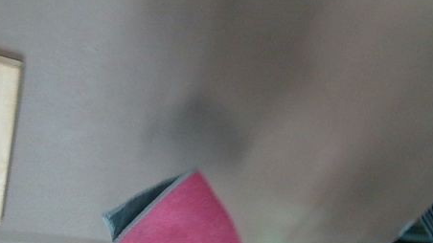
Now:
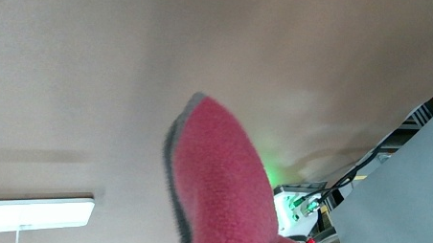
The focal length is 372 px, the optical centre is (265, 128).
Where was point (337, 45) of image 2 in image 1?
[325, 173]
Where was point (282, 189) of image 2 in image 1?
out of view
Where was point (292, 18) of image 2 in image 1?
[287, 154]
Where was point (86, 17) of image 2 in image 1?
[140, 151]
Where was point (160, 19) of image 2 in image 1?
[190, 153]
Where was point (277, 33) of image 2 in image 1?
[275, 163]
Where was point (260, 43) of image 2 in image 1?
[262, 170]
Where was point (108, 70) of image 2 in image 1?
[149, 184]
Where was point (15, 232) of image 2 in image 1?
out of view
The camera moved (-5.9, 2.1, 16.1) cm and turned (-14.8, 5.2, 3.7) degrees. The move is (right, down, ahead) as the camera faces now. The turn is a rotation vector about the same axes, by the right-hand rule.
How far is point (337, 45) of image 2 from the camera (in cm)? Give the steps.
Match in image 1: (325, 173)
Lens distortion: small
With the camera's turn undone = (325, 173) rotated by (14.8, -5.2, -3.7) degrees = (290, 74)
Parallax in x = 290 - 337 = -47 px
Pixels from centre = 290 - 265 = 25 px
Depth = (focal length × move right - pixels from centre × move ahead) / parallax = (372 × (-5.9) - 25 × 16.1) / (-47) = (-2194.8 - 402.5) / (-47) = -2597.3 / (-47) = 55.3 cm
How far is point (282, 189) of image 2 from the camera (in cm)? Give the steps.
Match in image 1: out of view, so can't triangulate
Depth ≈ 96.9 cm
